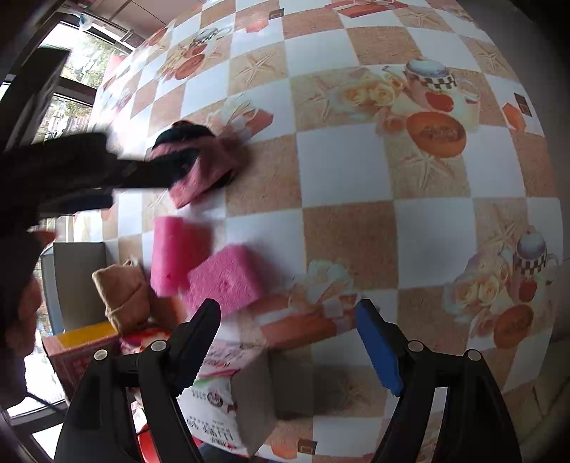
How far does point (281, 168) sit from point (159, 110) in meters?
0.207

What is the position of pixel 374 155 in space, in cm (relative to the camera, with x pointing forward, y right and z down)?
(14.1, 6.3, -6.4)

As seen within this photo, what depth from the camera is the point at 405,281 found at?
13.7 cm

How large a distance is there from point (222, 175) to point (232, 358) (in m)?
0.146

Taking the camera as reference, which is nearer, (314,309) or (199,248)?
(314,309)

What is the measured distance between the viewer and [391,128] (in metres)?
0.135

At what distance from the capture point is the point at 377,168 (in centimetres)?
14.1

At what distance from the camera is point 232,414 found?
11.4 centimetres

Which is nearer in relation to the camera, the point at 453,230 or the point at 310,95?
the point at 453,230

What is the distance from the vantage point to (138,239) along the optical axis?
22.6 centimetres

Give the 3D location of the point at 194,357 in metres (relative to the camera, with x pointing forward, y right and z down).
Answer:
(0.071, -0.036, 0.044)

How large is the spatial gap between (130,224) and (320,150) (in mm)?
246

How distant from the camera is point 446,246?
12.6cm

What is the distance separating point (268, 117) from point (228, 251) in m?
0.118

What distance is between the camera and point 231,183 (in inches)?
7.03

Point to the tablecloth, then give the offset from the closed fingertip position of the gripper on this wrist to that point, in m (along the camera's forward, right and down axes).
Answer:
(392, 221), offset (0.010, 0.071, -0.052)

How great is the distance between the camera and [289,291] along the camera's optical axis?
0.165m

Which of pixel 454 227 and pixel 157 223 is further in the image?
pixel 157 223

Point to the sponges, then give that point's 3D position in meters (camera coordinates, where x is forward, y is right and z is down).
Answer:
[224, 280], at (0.159, -0.047, 0.027)
